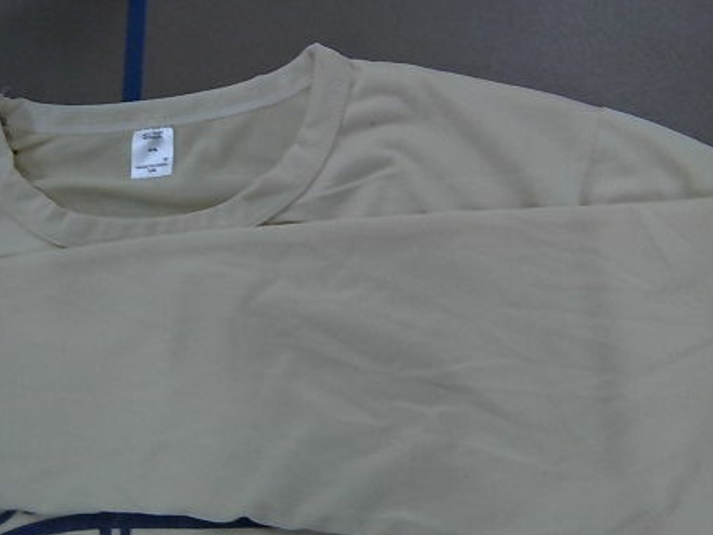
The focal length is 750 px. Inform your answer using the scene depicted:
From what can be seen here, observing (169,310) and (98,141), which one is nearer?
(169,310)

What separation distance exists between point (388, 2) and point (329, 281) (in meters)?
0.14

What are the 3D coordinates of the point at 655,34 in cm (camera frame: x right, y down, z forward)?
(13.1, -10.3, 33.3)

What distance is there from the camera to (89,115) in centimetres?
36.3

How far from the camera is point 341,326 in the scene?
0.32 m

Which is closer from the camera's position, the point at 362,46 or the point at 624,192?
the point at 624,192

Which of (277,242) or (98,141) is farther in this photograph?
(98,141)

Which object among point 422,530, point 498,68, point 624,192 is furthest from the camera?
point 498,68

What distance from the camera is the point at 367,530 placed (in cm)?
30.1

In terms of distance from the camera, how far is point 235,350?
1.070 feet

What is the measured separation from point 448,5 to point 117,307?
20.9cm

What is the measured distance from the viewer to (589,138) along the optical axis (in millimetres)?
325

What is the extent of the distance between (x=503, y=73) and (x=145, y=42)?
17.8cm

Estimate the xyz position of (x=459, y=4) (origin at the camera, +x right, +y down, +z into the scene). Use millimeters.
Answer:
(49, -124, 350)

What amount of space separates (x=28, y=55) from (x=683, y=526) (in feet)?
1.19

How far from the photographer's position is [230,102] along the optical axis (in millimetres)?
355

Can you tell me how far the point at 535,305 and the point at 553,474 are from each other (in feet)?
0.21

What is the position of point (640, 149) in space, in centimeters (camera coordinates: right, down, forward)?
(11.9, -5.0, 32.1)

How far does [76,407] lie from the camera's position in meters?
0.33

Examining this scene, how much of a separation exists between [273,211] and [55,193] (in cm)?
11.1

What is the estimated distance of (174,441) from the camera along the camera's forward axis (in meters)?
0.32

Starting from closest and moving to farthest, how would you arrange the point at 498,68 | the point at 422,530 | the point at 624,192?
1. the point at 422,530
2. the point at 624,192
3. the point at 498,68

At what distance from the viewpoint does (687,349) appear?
0.30 m
